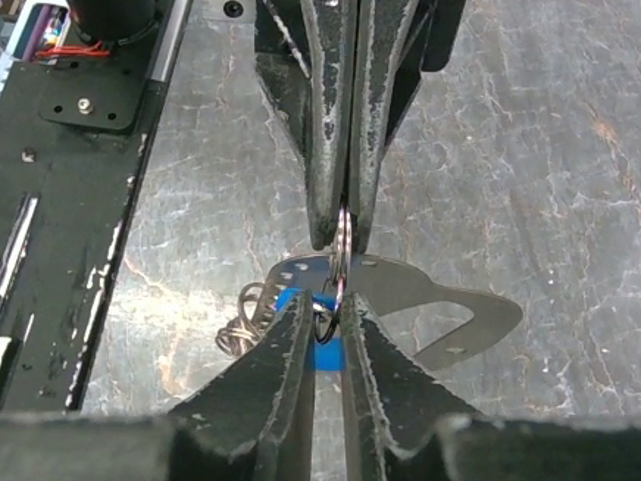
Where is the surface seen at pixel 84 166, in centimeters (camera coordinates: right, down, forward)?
(-16.7, -5.2, 45.3)

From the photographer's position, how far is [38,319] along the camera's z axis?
0.41m

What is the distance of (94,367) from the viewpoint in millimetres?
403

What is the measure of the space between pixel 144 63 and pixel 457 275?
0.28 m

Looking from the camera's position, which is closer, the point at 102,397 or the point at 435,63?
the point at 435,63

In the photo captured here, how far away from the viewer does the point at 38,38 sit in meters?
0.50

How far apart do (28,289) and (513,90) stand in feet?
1.24

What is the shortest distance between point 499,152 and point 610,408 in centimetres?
19.2

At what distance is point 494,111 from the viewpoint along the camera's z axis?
1.580ft

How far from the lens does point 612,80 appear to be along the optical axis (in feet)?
1.62

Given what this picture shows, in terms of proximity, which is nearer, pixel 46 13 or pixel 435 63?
pixel 435 63

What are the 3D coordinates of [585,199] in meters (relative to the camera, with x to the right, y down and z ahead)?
(0.192, -0.030, 0.455)

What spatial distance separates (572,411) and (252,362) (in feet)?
1.17

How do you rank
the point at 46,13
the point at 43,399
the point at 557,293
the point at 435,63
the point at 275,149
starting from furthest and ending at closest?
the point at 46,13 → the point at 275,149 → the point at 557,293 → the point at 43,399 → the point at 435,63

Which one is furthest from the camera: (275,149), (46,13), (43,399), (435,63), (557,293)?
(46,13)

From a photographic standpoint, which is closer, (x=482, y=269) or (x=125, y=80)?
(x=482, y=269)

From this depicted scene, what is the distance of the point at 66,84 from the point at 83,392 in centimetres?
22.4

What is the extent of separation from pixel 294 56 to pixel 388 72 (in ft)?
0.17

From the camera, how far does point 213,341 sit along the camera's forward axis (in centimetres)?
41.1

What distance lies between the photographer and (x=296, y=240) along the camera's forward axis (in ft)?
1.44

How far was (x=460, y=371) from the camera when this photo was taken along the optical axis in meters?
0.41

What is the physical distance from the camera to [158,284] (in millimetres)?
424

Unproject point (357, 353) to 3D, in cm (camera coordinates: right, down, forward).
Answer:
(0.6, 1.9, 10.6)
